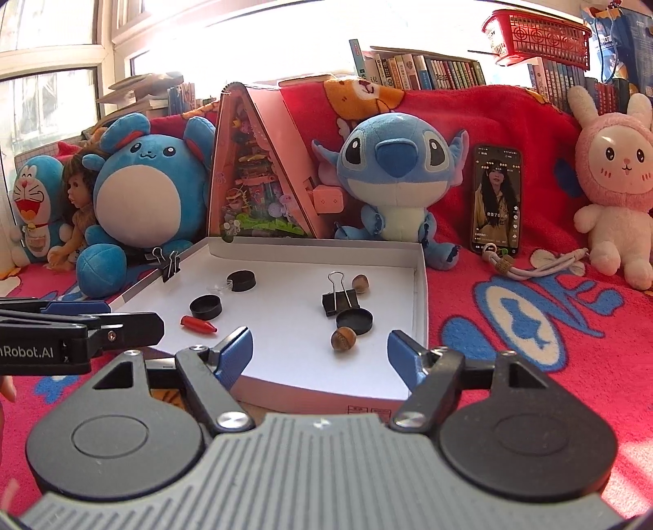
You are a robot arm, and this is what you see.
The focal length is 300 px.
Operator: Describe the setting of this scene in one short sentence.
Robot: Plush toys and other items sit on a patterned blanket in front of bright windows.
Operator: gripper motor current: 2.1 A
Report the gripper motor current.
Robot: 2.1 A
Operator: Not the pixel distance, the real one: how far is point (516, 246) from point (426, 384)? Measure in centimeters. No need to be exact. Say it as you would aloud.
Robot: forty centimetres
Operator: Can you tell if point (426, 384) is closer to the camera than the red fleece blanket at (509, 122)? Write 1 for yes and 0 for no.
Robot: 1
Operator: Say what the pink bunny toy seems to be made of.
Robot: Soft plush fabric
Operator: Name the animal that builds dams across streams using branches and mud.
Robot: The beaver
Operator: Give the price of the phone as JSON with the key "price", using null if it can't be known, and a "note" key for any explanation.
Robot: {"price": null, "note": "The price can't be told from the photo."}
